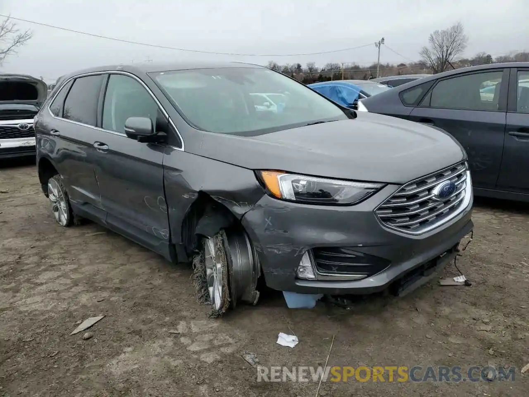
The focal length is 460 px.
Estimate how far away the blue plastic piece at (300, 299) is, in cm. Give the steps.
Edge pixels: (282, 293), (322, 296)
Real size: about 25.6 cm
Size in pixels = sqrt((322 - 282)^2 + (296 - 293)^2) = 40 px
Distance from the camera = focal length * real size / size in pixels = 460 * 25.6 / 40 = 294.4 cm
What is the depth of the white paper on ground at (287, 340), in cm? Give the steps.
Edge pixels: (277, 338), (298, 342)
Real size: about 12.8 cm
Size in pixels = sqrt((298 - 277)^2 + (342 - 338)^2) = 21 px
Distance from the camera = focal length * real size / size in pixels = 460 * 12.8 / 21 = 280.4 cm
